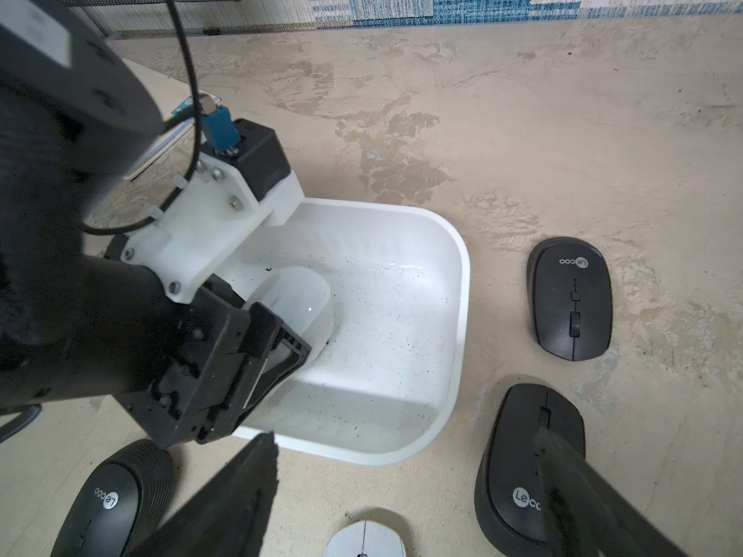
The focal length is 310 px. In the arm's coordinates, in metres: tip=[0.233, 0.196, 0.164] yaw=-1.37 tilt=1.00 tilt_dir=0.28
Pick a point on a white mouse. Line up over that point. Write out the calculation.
White mouse: at (366, 538)
Spot straight below the gripper: (434, 464)
Offset right in the picture ≈ -0.045 m
Offset up in the picture ≈ -0.040 m
Picture right, in the arm's axes = (cos(yaw), sin(yaw)) = (cos(-1.37), sin(-1.37)) = (0.199, -0.980)
Picture up, in the arm's axes = (-sin(yaw), cos(yaw)) = (0.980, 0.199)
Move = offset right × picture right + offset up × picture up = -0.045 × (0.199, -0.980) + (-0.040) × (0.980, 0.199) = (-0.048, 0.036) m
Goal = tip + move = (0.233, 0.196) + (-0.048, 0.036) = (0.185, 0.232) m
Distance to move = √((-0.048)² + 0.036²) = 0.060 m
Lined up already (within 0.02 m)? 0.060 ≥ 0.02, so no
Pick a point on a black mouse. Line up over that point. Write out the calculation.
Black mouse: at (567, 273)
Spot straight below the gripper: (434, 464)
Offset right in the picture ≈ 0.111 m
Offset up in the picture ≈ 0.122 m
Picture right, in the arm's axes = (cos(yaw), sin(yaw)) = (cos(-1.37), sin(-1.37)) = (0.199, -0.980)
Picture up, in the arm's axes = (-sin(yaw), cos(yaw)) = (0.980, 0.199)
Move = offset right × picture right + offset up × picture up = 0.111 × (0.199, -0.980) + 0.122 × (0.980, 0.199) = (0.142, -0.085) m
Goal = tip + move = (0.233, 0.196) + (0.142, -0.085) = (0.375, 0.111) m
Distance to move = √(0.142² + (-0.085)²) = 0.165 m
Lined up already (within 0.02 m)? 0.165 ≥ 0.02, so no
